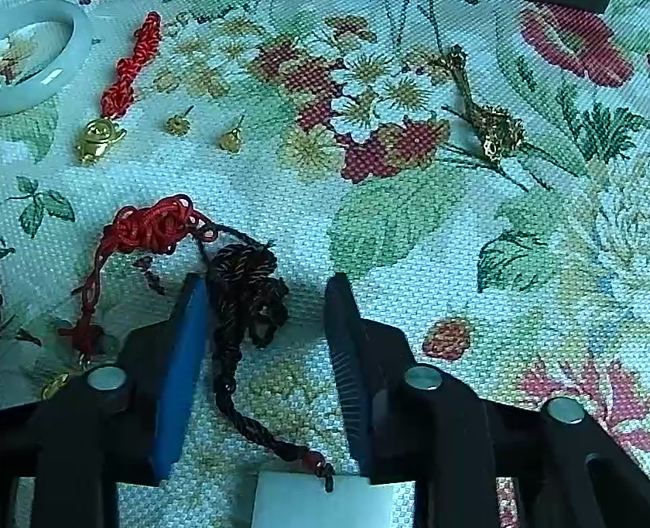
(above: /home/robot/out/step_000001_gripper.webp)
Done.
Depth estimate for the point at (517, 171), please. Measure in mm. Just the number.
157
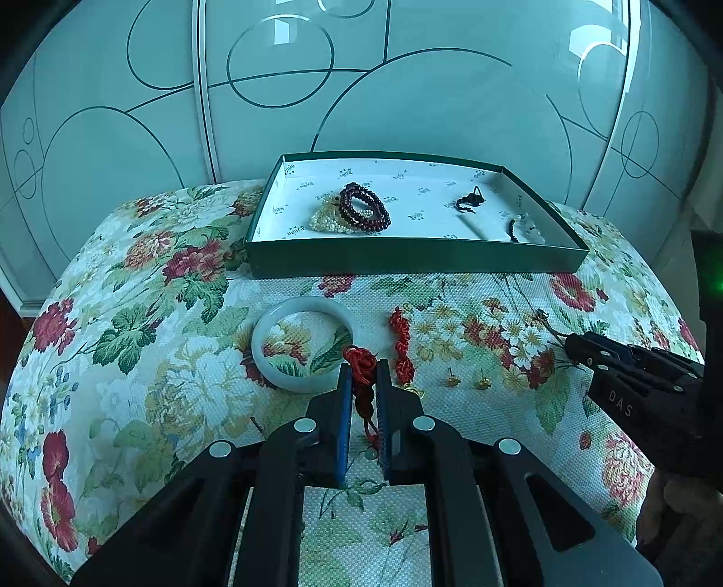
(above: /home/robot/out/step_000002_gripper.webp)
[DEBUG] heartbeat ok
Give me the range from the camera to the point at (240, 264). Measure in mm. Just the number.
221
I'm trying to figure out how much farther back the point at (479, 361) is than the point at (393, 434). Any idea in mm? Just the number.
96
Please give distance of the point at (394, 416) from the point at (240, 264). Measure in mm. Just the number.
194
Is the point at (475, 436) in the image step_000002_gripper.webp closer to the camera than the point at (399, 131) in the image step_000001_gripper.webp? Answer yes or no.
yes
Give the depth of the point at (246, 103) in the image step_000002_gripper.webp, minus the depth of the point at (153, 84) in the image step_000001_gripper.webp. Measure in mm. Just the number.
129
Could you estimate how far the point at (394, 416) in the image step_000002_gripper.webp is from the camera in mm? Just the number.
81
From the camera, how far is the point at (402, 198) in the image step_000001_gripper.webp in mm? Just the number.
150
